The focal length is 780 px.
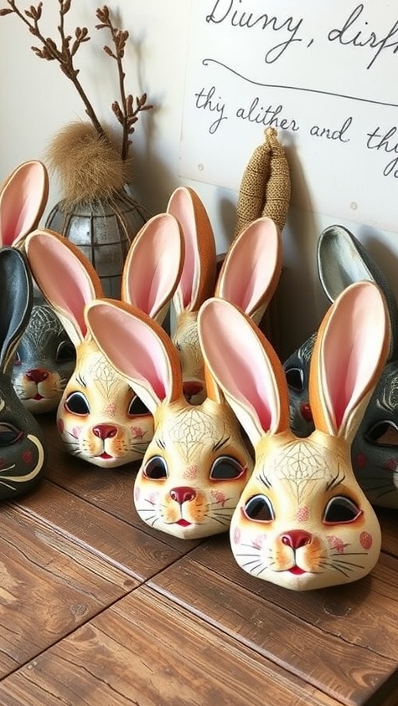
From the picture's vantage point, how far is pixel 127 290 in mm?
727

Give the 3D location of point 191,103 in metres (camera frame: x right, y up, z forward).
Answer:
(-0.01, 0.28, 0.88)

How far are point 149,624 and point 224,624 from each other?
55 mm

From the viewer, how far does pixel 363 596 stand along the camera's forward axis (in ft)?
1.96

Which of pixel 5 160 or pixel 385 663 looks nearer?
pixel 385 663

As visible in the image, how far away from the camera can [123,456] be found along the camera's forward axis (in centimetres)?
71

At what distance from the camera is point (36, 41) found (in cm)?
101

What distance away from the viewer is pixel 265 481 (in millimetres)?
585

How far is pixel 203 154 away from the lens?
892 mm

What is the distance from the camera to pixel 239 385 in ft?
2.01

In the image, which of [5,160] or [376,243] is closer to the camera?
[376,243]

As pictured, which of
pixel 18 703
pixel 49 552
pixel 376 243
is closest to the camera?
pixel 18 703

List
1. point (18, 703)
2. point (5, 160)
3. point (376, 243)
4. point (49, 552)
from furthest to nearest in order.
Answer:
point (5, 160) > point (376, 243) > point (49, 552) > point (18, 703)

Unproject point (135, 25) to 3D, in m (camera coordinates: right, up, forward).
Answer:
(-0.07, 0.37, 0.90)

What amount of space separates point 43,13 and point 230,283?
0.50 meters

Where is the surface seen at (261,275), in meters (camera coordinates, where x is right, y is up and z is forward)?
(0.06, 0.07, 0.73)

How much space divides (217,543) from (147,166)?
0.50 m

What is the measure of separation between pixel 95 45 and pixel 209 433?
55 cm

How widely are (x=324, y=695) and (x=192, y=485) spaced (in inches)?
7.3

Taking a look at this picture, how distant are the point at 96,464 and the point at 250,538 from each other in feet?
0.68

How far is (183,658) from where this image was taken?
1.78ft

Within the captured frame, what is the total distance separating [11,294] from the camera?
2.29ft

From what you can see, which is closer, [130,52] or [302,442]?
[302,442]
